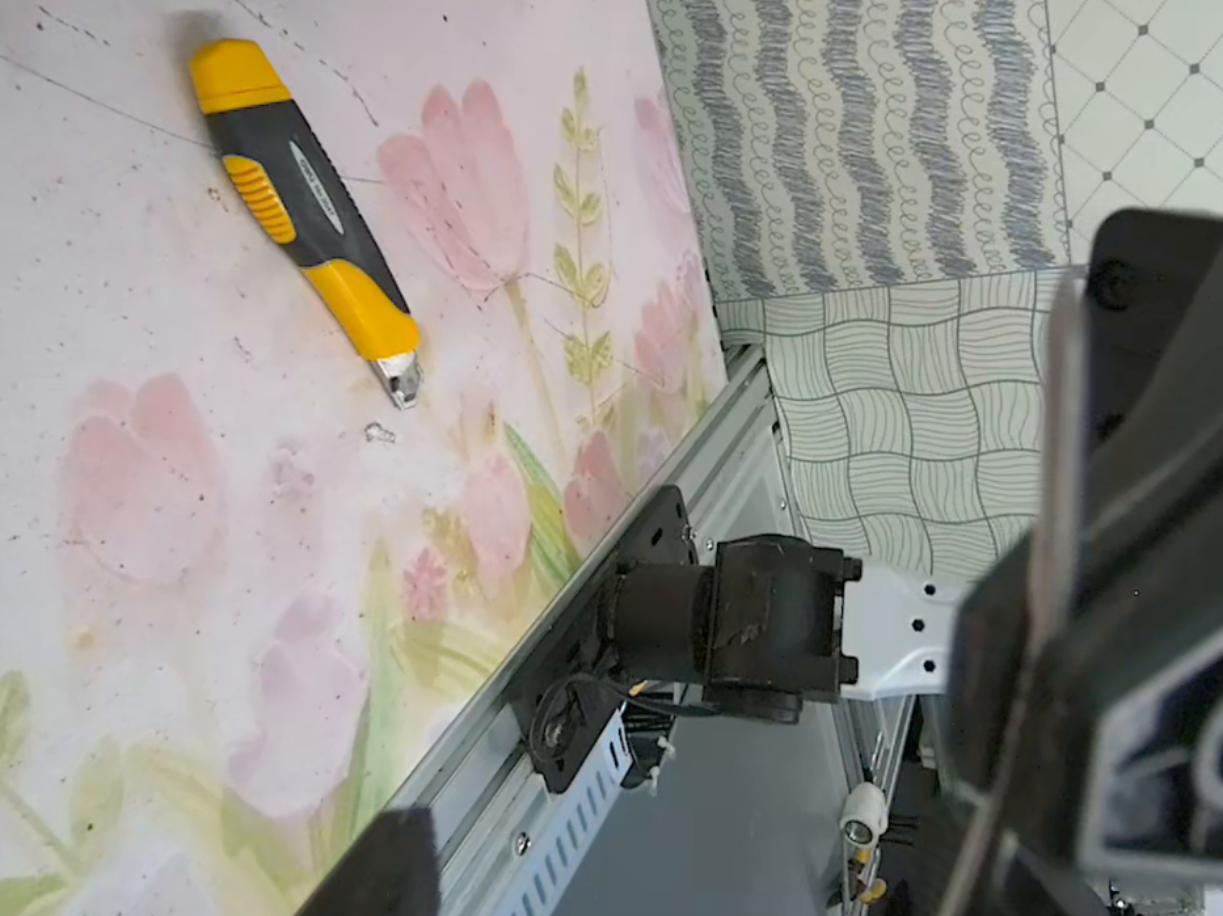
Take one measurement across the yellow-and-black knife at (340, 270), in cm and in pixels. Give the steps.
Physical size ≈ 15.4 cm
Endpoints: (206, 48), (416, 396)
Size in pixels = √((416 − 206)² + (396 − 48)²) = 406 px
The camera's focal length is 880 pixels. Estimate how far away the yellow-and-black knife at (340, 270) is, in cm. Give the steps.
Depth = focal length × physical size / size in pixels = 880 × 15.4 / 406 = 33.4 cm
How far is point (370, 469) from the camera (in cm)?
38.2
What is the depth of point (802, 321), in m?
0.77
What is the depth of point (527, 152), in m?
0.50
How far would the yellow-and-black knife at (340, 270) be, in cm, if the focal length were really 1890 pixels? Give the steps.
Depth = focal length × physical size / size in pixels = 1890 × 15.4 / 406 = 71.7 cm
